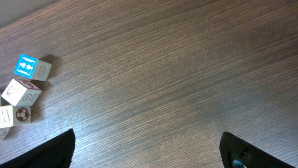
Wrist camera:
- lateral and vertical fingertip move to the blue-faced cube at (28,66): left 0.174 metres, up 0.004 metres
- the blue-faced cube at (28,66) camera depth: 0.216 metres
